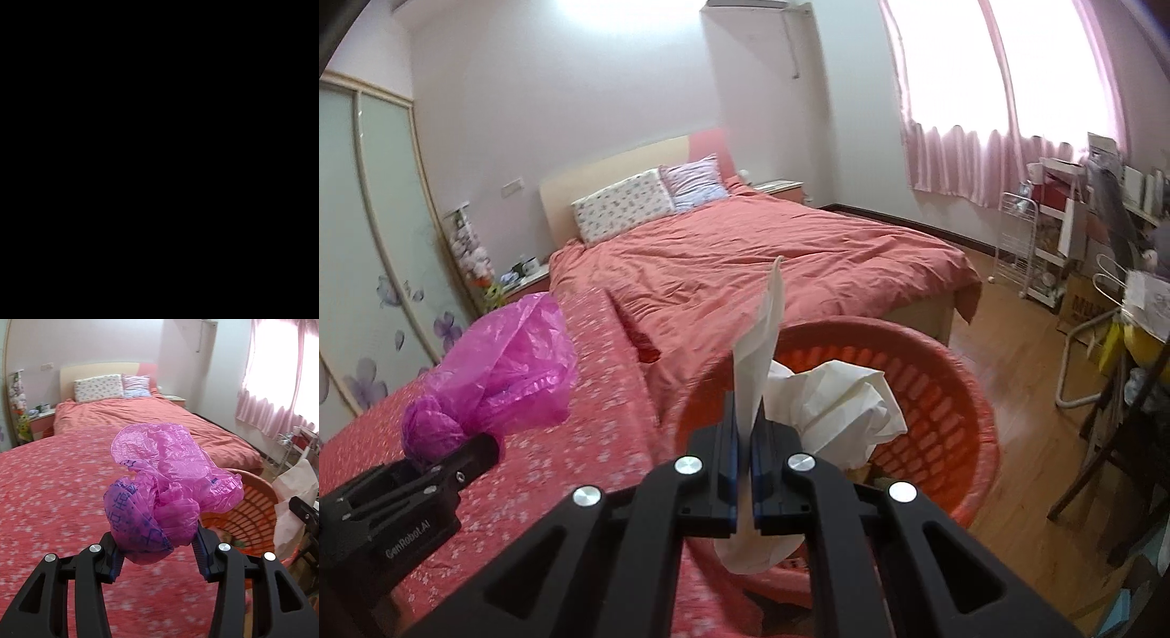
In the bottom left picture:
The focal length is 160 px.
**Question:** depth of the crumpled pink plastic bag near (168, 488)
Reply in plain English.
**Answer:** The z-distance from the camera to the crumpled pink plastic bag near (168, 488) is 0.101 meters.

**Question:** If I'm looking through this camera, how far away is the flowered red bedspread near (33, 496)? Reply in plain English.
**Answer:** Along the camera's viewing axis, the flowered red bedspread near (33, 496) is 0.223 meters out.

**Question:** is the basket near (250, 513) closer than 0.26 meters to the camera
**Answer:** no

**Question:** Looking at this photo, is pixel (175, 392) or pixel (213, 494) farther from where the picture was taken? Reply in plain English.
**Answer:** As for pixel (175, 392) and pixel (213, 494), the farther away is pixel (175, 392).

**Question:** If I'm looking through this camera, how far away is pixel (50, 446)? Reply in plain English.
**Answer:** The image puts pixel (50, 446) at a depth of 0.361 meters.

